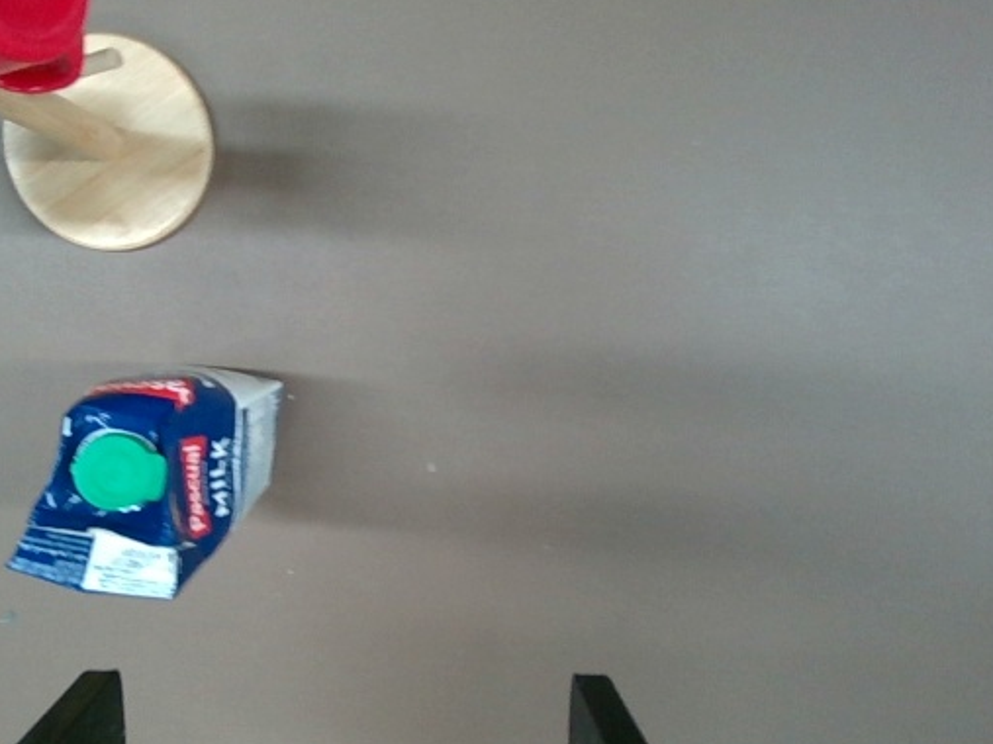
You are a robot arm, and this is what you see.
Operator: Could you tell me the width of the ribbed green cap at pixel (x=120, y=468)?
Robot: The ribbed green cap at pixel (x=120, y=468) measures 3.6cm across.
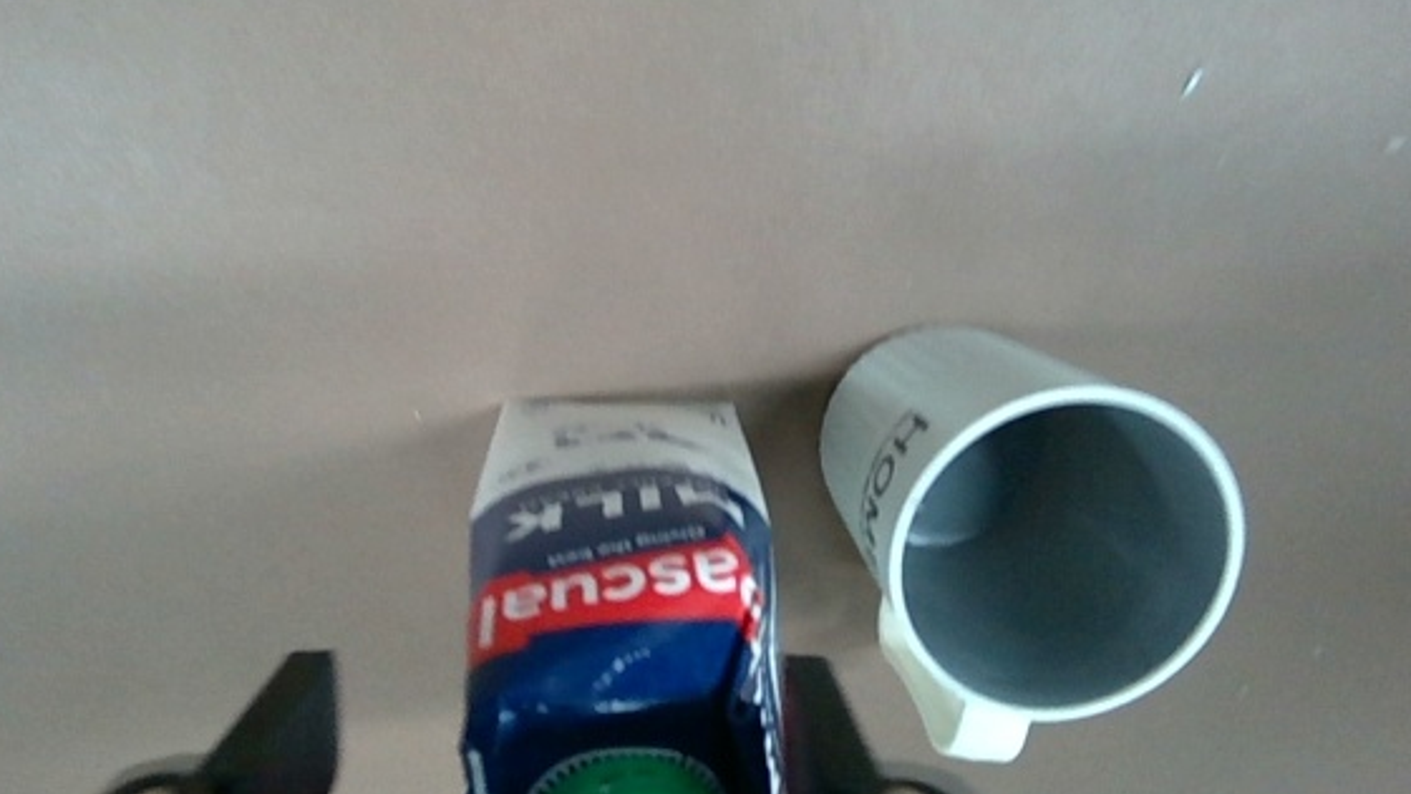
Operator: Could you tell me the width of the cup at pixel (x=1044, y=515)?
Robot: The cup at pixel (x=1044, y=515) measures 7.8cm across.
